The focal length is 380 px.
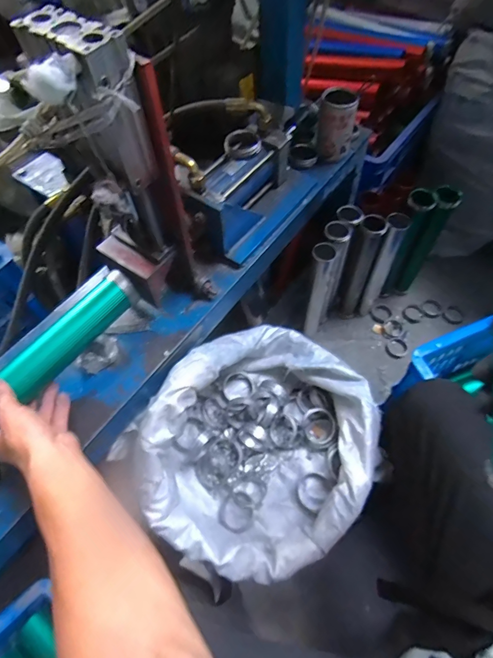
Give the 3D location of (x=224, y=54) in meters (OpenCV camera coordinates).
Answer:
(-0.039, -0.480, 0.663)

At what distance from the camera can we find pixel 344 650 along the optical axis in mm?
722

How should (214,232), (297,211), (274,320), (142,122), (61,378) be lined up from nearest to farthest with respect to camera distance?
(142,122), (61,378), (214,232), (297,211), (274,320)

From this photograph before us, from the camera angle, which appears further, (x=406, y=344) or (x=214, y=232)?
(x=406, y=344)

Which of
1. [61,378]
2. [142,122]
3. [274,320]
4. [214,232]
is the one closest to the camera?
[142,122]

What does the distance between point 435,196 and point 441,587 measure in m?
0.741

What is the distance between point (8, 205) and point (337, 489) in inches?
44.05

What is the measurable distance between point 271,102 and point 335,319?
1.960 feet

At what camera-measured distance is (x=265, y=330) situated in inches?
28.31

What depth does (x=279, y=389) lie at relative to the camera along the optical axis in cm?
66.2

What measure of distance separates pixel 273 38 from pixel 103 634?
0.819 meters

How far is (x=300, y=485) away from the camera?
61.3cm

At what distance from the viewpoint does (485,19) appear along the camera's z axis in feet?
2.635

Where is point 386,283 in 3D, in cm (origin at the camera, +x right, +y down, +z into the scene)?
(40.7, -13.2, 110.2)

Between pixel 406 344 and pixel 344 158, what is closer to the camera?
pixel 344 158

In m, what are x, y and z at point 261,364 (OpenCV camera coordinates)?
(0.028, 0.067, 0.711)

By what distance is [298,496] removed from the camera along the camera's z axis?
601mm

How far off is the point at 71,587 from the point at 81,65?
404mm

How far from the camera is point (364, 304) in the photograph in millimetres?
1106

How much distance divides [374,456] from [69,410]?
43.7 centimetres

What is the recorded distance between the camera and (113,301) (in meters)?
0.508

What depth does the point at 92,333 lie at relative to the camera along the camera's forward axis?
1.648 ft

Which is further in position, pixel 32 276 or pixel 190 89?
pixel 32 276
